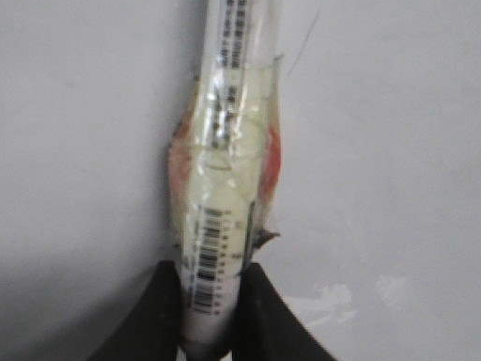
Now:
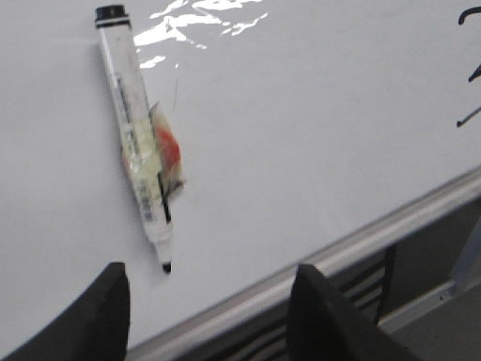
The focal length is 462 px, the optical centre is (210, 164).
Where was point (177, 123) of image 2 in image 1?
[291, 102]
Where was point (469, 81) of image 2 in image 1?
out of view
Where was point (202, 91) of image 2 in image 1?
[360, 52]
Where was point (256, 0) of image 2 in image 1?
out of view
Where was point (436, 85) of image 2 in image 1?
out of view
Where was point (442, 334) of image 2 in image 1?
out of view
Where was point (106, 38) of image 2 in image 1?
out of view
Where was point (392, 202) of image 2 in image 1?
out of view
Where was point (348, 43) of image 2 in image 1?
out of view
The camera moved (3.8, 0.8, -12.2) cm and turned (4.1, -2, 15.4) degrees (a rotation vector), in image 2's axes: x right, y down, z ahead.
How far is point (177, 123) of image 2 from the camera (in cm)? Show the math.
Match in image 1: (291, 102)
Lens distortion: small
Without the rotation = (291, 102) rotated by (-4.1, 2, -15.4) degrees = (292, 113)
Parallax in x = 292 − 177 = 115 px
Pixels from centre = 292 − 210 = 82 px
Depth = (focal length × move right − pixels from centre × move ahead) ÷ parallax = (462 × 3.8 − 82 × (-12.2)) ÷ 115 = (1755.6 − (-1000.4)) ÷ 115 = 2756 ÷ 115 = 24.0 cm
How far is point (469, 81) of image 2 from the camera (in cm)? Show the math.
Match in image 1: out of view, so can't triangulate
Depth by eye ≈ 27.9 cm
